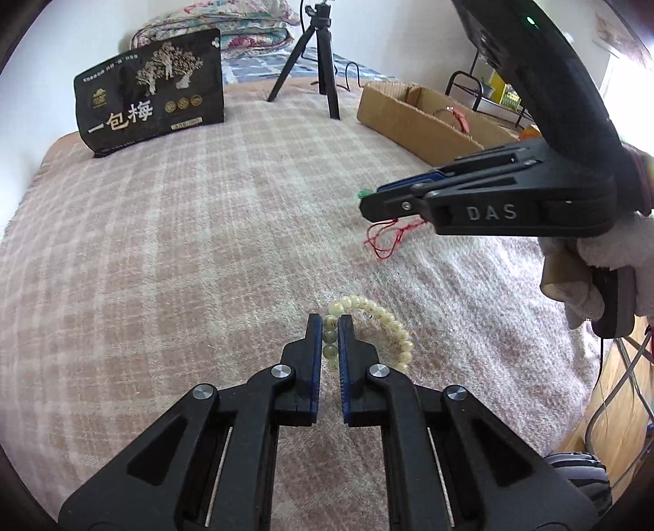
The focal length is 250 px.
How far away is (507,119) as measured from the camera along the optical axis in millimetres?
2010

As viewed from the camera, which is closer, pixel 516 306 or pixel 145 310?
pixel 145 310

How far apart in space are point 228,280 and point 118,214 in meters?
0.15

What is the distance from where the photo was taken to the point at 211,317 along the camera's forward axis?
14.3 cm

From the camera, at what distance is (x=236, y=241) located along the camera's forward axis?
17.9 cm

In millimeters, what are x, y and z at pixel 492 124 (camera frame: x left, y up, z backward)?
(-272, 220, -307)

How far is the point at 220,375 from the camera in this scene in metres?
0.12

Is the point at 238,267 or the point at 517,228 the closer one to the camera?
the point at 517,228

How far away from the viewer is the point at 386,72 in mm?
1513

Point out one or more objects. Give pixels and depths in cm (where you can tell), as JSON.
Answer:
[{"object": "blanket", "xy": [184, 245], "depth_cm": 17.1}, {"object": "white fabric glove", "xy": [614, 244]}]

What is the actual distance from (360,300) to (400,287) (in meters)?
0.04

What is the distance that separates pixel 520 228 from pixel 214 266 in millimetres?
176

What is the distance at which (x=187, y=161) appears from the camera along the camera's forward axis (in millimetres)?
235

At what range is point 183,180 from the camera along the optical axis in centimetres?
21.5

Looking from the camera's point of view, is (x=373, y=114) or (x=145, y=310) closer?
(x=145, y=310)

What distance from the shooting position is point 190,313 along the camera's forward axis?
5.58 inches

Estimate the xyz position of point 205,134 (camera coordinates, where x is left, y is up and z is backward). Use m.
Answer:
(0.161, 0.163, -0.277)

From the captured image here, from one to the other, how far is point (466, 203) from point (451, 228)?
1.4 centimetres
